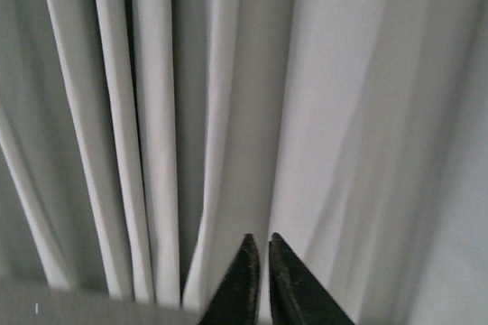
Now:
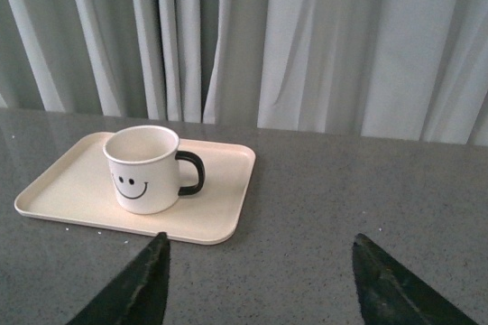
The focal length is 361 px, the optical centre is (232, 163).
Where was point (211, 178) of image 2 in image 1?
out of view
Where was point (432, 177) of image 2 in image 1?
out of view
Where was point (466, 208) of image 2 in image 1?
out of view
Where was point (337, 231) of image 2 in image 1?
out of view
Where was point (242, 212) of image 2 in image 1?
out of view
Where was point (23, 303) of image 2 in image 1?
out of view
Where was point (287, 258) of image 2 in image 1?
out of view
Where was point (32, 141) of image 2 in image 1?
out of view
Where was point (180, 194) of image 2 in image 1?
out of view
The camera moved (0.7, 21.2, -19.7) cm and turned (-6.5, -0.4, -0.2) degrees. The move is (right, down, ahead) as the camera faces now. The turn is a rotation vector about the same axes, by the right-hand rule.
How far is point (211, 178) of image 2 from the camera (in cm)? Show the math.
In image 1: out of view, so can't triangulate
Depth ≈ 54.6 cm
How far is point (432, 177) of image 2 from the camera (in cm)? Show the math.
In image 1: out of view, so can't triangulate
Depth ≈ 55.2 cm
